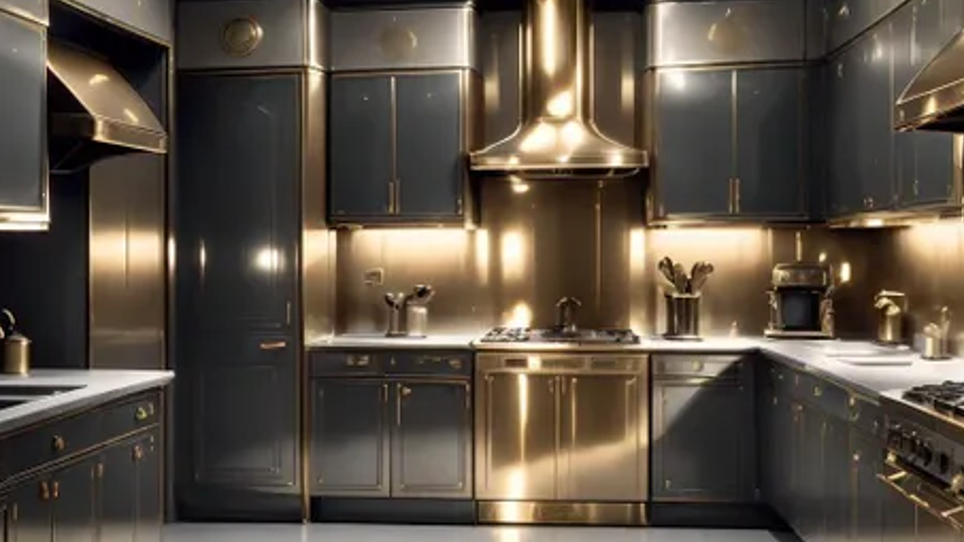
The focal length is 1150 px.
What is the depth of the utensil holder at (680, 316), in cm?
621.5
